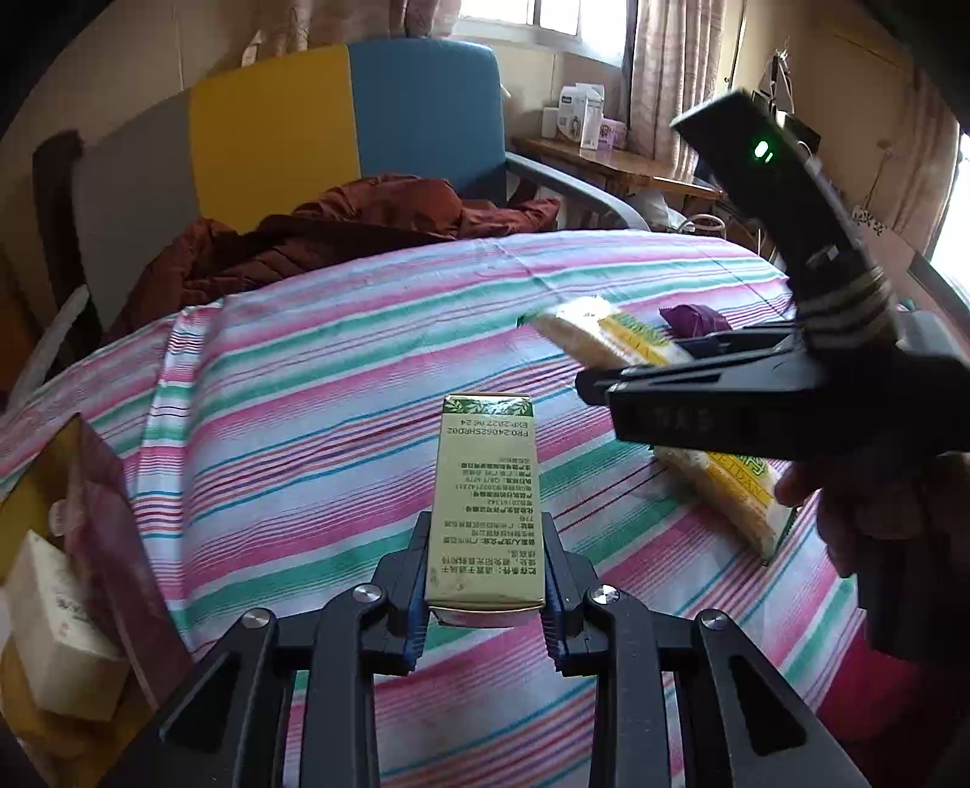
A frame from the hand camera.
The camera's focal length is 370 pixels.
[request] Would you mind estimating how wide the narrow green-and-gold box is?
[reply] 2.9 cm
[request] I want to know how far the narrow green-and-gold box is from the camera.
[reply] 10.1 cm
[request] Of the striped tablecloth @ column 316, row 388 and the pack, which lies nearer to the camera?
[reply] the pack
